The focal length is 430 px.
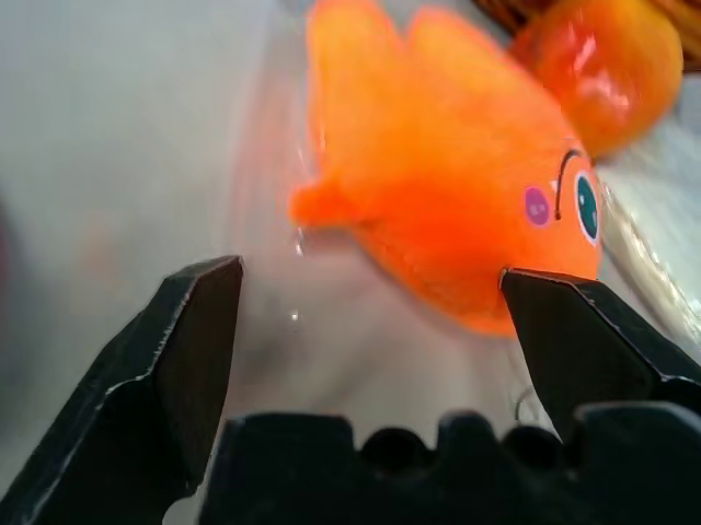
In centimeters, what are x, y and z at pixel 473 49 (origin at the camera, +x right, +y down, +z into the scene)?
(3.8, -6.3, 12.8)

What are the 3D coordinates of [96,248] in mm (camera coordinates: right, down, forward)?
(-52, -3, 90)

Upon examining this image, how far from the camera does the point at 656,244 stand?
0.18 metres

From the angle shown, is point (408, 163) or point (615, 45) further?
point (615, 45)

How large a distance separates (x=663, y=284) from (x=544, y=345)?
12.3 cm

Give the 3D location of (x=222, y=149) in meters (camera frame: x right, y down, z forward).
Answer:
(-0.033, -0.030, 0.115)

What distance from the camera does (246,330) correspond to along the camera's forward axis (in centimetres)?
10.0

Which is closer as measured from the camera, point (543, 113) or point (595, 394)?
point (595, 394)

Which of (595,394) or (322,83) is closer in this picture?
(595,394)

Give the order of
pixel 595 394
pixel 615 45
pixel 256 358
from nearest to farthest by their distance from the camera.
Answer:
pixel 595 394
pixel 256 358
pixel 615 45

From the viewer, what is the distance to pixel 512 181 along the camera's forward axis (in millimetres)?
110

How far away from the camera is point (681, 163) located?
21.5 centimetres

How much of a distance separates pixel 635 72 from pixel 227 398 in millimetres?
176

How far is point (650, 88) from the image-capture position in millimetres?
159

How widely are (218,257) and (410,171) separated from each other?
50mm

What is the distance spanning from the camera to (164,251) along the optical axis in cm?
9.7

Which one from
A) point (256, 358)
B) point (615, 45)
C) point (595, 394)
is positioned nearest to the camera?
point (595, 394)

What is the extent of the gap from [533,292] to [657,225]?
0.13 m

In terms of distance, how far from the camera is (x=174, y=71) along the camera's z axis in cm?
11.9

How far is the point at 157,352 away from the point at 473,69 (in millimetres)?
111

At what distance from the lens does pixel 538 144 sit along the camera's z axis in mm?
118

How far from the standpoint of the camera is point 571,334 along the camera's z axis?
78 millimetres
